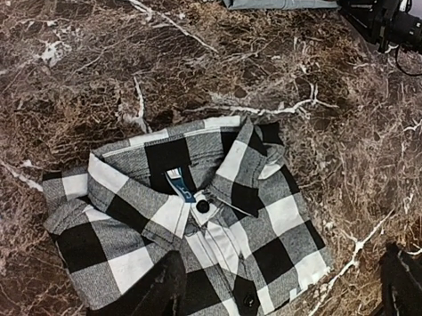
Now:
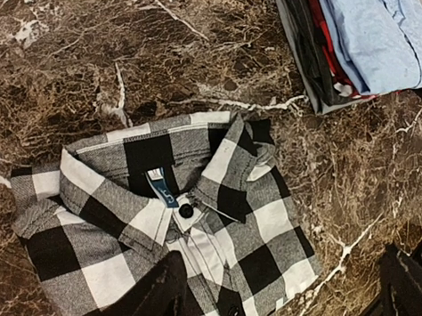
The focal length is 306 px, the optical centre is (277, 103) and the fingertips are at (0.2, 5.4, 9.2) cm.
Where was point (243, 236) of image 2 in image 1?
[256, 229]
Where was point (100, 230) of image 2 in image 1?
[124, 226]
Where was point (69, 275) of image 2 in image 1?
[97, 266]
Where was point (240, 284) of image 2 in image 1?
[255, 274]
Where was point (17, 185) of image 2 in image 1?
[48, 188]
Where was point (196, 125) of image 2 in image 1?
[209, 129]
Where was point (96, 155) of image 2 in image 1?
[120, 158]
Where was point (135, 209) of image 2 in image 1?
[157, 205]
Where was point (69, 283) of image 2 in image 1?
[97, 274]
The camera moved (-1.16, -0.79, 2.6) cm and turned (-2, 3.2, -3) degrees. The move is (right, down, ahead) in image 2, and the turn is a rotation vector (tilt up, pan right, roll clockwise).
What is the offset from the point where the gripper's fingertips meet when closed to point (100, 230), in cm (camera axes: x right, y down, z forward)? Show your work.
Same point in image 1: (124, 226)
Lens distortion: too large to triangulate
Estimated depth ≈ 19.1 cm
Right of the camera ≈ -13.4 cm
Down from the camera ≈ 9.7 cm
From the fingertips = (right, down, depth) - fingertips = (-13.4, 9.7, 19.1) - (0.2, 5.4, 9.2) = (-13.6, 4.3, 9.9) cm
Between the fingers? no
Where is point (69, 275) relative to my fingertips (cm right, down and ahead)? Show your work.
Same point in image 1: (97, 266)
Lens distortion: too large to triangulate
Estimated depth ≈ 16.0 cm
Right of the camera ≈ -14.9 cm
Down from the camera ≈ 12.4 cm
From the fingertips = (right, down, depth) - fingertips = (-14.9, 12.4, 16.0) - (0.2, 5.4, 9.2) = (-15.1, 7.0, 6.8) cm
Between the fingers? no
